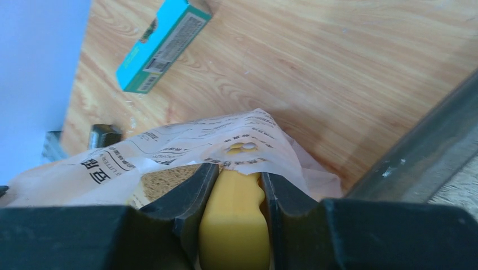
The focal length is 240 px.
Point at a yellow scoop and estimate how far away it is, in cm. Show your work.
Position in the image: (234, 225)
Edges: (201, 219), (265, 219)
Apparent size = 265 - 201 = 64 px
Physical size ~ 2.1 cm
Distance from the camera = focal length * physical size / apparent size = 240 * 2.1 / 64 = 7.9 cm
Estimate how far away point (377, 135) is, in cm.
25.0
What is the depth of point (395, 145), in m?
0.190
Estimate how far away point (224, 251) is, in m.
0.074
